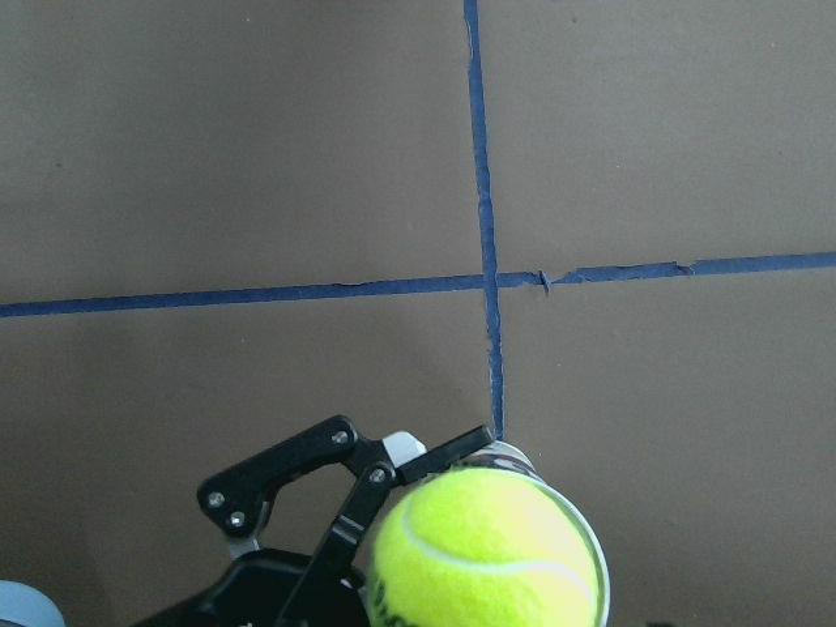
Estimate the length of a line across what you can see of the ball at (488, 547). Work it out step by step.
Actual size ≈ 6.0 cm
Edge pixels: (374, 547), (596, 547)
Size in pixels = 596 - 374 = 222 px
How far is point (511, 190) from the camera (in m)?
0.42
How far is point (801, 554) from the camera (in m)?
0.38
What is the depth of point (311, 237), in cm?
43.5
